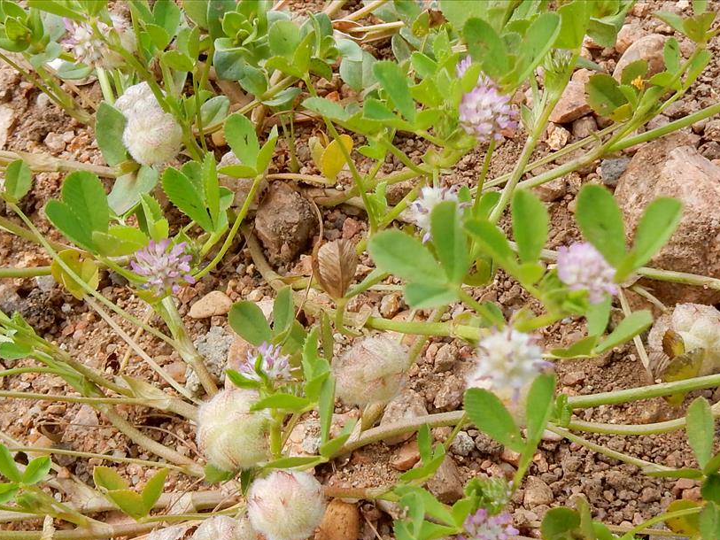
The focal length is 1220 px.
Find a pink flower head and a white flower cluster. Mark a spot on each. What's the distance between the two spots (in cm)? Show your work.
Pink flower head: pixel (98, 41), depth ≈ 21.1 cm
White flower cluster: pixel (148, 127), depth ≈ 21.4 cm
Difference in the image plane ≈ 1.7 cm
Depth difference = 21.4 − 21.1 = 0.3 cm
Distance = √(difference in the image plane² + depth difference²) = √(1.7² + 0.3²) = 1.7 cm
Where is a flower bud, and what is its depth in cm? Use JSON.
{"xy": [233, 430], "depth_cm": 17.8}
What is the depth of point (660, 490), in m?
0.21
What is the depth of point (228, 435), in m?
0.18
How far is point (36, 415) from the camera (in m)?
0.24
